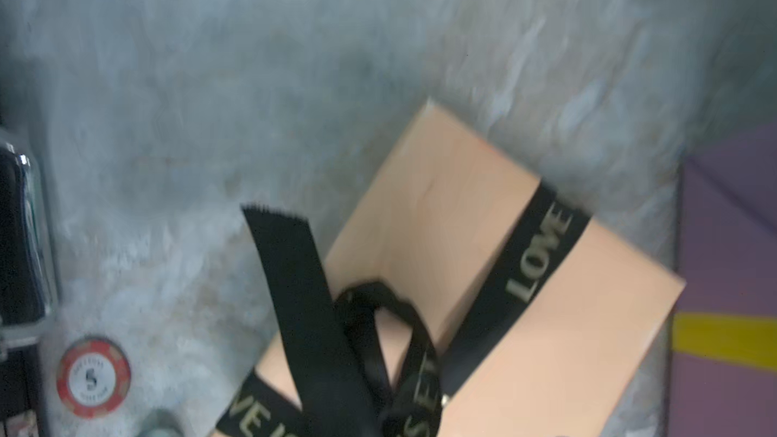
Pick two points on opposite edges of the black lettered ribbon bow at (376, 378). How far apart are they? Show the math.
Real size ~ 5.4 cm
Edges: (297, 391), (438, 369)
Size in the image = sqrt((438 - 297)**2 + (391 - 369)**2) = 143 px
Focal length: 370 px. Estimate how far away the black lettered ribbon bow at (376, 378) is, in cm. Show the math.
Depth = focal length * real size / size in the image = 370 * 5.4 / 143 = 14.0 cm
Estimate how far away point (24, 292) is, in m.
0.189
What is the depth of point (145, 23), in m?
0.219
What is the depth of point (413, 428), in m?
0.132
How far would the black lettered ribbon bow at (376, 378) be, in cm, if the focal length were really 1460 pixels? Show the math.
Depth = focal length * real size / size in the image = 1460 * 5.4 / 143 = 55.1 cm
